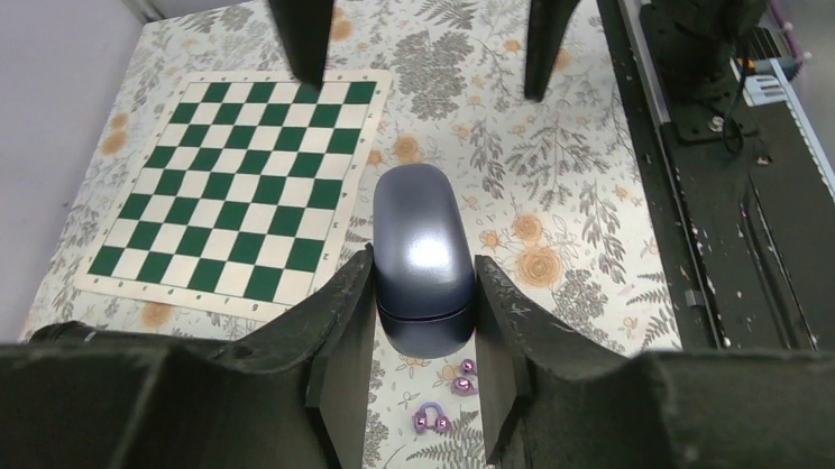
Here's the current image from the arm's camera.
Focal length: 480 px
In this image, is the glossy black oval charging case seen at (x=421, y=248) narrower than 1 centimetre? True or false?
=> False.
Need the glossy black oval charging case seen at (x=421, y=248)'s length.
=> 5.8 centimetres.
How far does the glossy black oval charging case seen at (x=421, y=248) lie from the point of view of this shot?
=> 12.8 centimetres.
